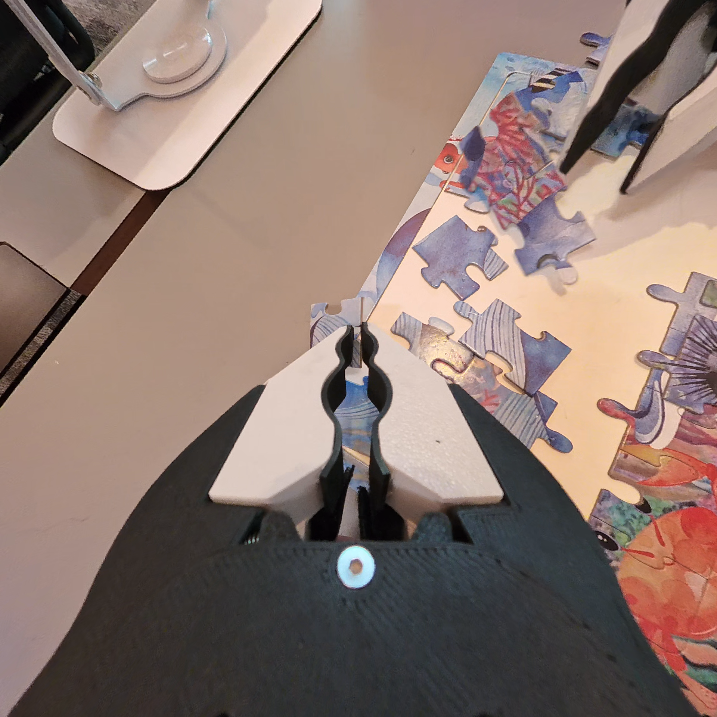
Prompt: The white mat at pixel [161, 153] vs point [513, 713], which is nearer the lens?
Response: Closer: point [513, 713]

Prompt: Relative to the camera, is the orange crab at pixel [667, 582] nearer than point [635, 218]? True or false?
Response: True.

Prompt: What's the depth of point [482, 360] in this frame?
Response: Maybe 16.5 centimeters.

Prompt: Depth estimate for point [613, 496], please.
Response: 14.0 centimeters.

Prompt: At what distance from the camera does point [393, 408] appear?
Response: I'd say 8.6 centimeters.

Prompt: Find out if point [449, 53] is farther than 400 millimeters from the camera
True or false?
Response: False.

